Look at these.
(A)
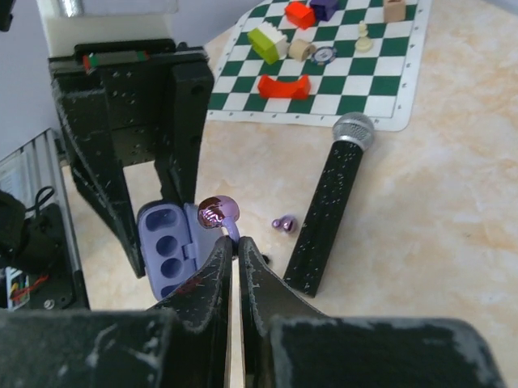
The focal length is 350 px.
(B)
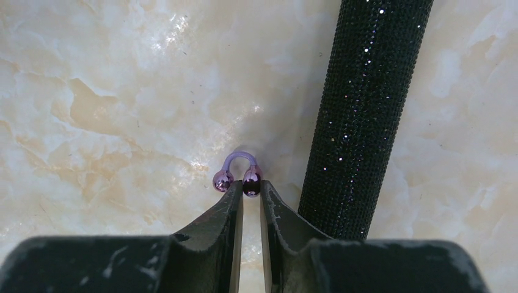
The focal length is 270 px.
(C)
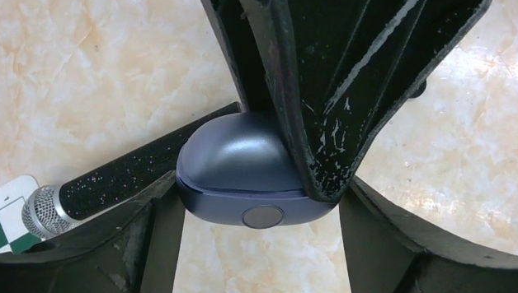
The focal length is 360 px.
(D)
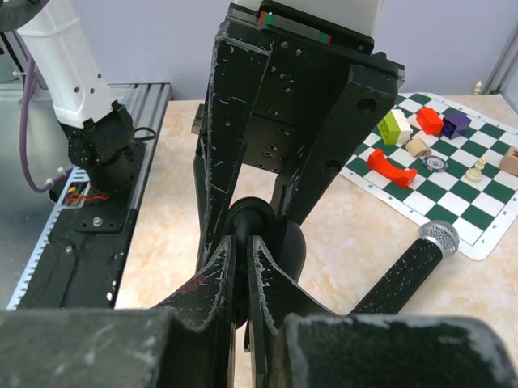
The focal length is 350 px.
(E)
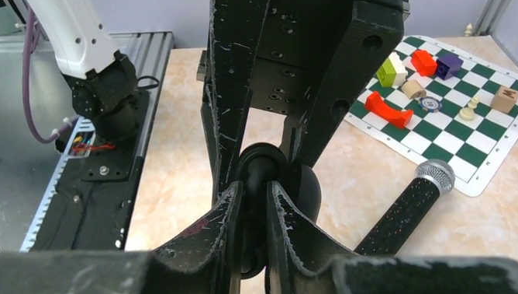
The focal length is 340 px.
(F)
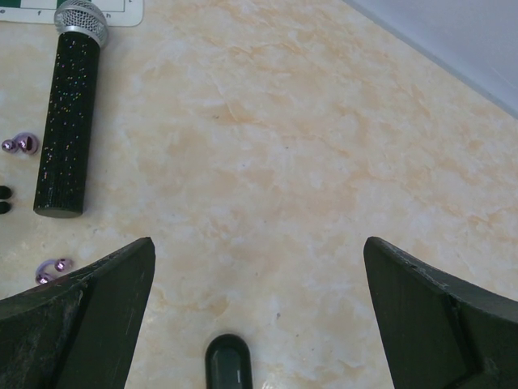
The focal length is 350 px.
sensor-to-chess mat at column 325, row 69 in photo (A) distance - 0.543 m
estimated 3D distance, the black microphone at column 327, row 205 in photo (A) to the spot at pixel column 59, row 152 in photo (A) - 0.556 m
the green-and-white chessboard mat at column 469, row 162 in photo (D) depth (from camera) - 0.602 m
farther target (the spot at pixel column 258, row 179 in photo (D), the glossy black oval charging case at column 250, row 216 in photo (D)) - the spot at pixel column 258, row 179 in photo (D)
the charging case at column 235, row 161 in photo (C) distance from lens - 0.117 m
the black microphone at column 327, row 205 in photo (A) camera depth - 0.393 m
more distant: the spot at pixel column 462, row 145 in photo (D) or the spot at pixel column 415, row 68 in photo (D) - the spot at pixel column 415, row 68 in photo (D)
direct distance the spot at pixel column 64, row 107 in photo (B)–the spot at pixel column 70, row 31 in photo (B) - 0.046 m
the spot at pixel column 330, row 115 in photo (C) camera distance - 0.100 m
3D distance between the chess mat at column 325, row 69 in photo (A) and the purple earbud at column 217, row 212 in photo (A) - 0.458 m
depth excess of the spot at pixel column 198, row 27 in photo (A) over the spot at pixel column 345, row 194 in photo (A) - 0.310 m
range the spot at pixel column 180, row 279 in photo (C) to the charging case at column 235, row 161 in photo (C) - 0.267 m
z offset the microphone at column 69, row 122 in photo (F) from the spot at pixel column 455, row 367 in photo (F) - 0.256 m
